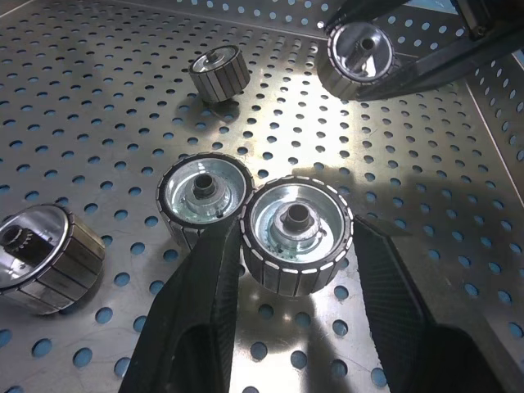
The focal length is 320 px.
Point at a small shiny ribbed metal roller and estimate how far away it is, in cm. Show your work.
Pixel: (219, 73)
Edge pixels: (194, 84), (245, 64)
Size in the image = sqrt((245 - 194)^2 + (84 - 64)^2) = 55 px
True size: about 3.4 cm
Distance from the camera = focal length * true size / size in the image = 320 * 3.4 / 55 = 19.8 cm
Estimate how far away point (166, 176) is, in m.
0.132
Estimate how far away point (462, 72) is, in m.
0.142
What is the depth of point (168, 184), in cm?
13.0
